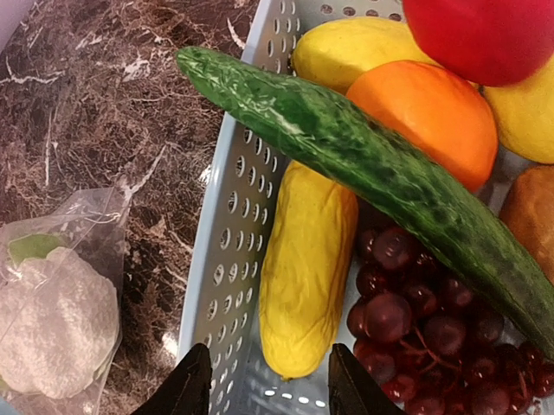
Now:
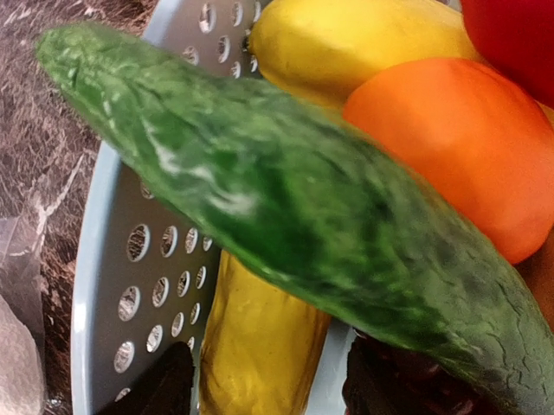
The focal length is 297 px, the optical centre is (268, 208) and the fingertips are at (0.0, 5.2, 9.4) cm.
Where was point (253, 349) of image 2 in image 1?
[300, 244]
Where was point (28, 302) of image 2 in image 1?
[109, 263]
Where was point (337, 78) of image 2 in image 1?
[347, 83]
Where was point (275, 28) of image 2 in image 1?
[308, 53]
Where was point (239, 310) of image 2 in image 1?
[291, 220]
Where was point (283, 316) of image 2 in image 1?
[319, 220]
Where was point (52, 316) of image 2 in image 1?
[131, 273]
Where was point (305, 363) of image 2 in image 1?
[336, 260]
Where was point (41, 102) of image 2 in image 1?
[123, 108]
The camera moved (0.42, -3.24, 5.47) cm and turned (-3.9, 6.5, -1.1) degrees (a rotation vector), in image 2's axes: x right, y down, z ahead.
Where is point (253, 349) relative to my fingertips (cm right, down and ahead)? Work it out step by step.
Match in image 1: (300, 244)
Lens distortion: too large to triangulate
Depth by eye: about 7.8 cm
Right of the camera: about -0.5 cm
Down from the camera: about 4.0 cm
Offset = (right, down, depth) - fingertips = (-0.5, 4.0, 7.8) - (0.0, 5.2, 9.4) = (-0.5, -1.2, -1.6) cm
Is that point where the fingertips would close? maybe
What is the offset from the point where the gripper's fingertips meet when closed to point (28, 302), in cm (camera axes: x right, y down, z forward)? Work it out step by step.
Match in image 1: (109, 263)
Lens distortion: too large to triangulate
Depth by eye: about 14.0 cm
Right of the camera: about -15.3 cm
Down from the camera: about 6.0 cm
Offset = (right, down, depth) - fingertips = (-15.3, 6.0, 14.0) - (0.0, 5.2, 9.4) = (-15.3, 0.8, 4.6) cm
Is that point where the fingertips would close? no
